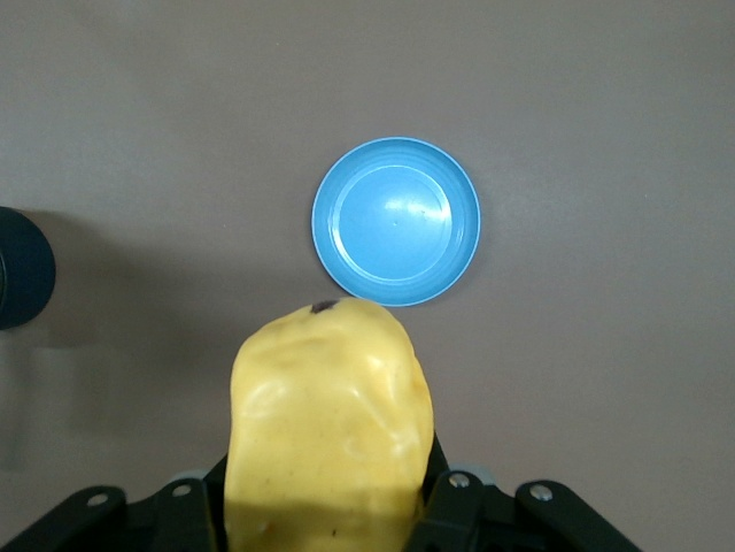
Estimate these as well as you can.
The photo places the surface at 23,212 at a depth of 0.56 m.
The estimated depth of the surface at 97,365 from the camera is 0.58 m.
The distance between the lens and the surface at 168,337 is 0.57 m.
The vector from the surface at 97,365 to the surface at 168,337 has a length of 0.10 m.
